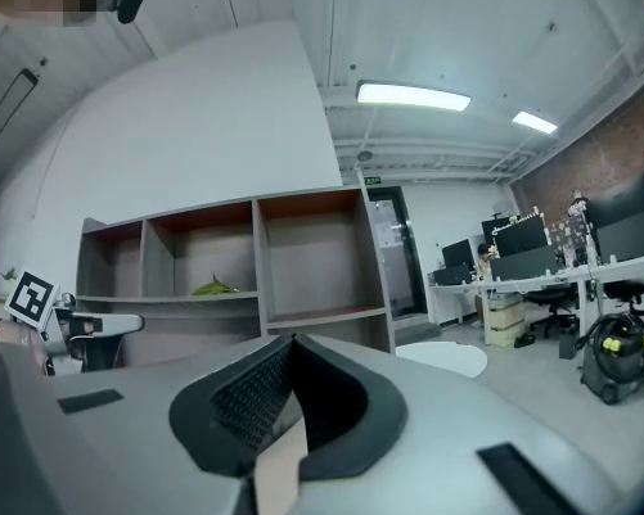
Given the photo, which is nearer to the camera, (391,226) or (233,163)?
(233,163)

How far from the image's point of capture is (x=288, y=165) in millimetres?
578

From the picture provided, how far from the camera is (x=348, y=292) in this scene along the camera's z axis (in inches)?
20.57

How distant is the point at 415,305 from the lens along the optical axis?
3.188m

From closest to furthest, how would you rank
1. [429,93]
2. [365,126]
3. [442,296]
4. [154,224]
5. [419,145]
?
1. [154,224]
2. [429,93]
3. [365,126]
4. [419,145]
5. [442,296]

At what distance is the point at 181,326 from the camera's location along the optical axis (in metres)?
0.462

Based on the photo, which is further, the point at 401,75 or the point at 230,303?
the point at 401,75

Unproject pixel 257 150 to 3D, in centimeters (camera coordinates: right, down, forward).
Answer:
(-21.1, -36.2, 57.5)

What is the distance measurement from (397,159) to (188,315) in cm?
341.1

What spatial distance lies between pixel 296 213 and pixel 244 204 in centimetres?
14.8

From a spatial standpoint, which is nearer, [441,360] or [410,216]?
[441,360]

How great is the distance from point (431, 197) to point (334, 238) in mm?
3746

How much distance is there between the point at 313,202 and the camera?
0.467 meters

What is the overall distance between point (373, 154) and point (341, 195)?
2.586m

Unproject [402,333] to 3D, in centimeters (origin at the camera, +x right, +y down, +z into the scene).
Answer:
(127.0, 117.9, 291.2)

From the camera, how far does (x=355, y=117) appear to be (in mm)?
1922

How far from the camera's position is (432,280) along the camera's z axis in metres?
3.220

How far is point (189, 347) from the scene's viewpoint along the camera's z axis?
0.458 metres

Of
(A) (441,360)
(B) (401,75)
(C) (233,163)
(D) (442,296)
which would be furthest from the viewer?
(D) (442,296)

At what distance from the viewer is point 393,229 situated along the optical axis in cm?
335.6

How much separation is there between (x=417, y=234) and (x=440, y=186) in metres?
1.198

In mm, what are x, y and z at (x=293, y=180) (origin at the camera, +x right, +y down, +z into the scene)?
(-85, -240, 571)

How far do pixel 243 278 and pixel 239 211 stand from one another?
18.3 cm
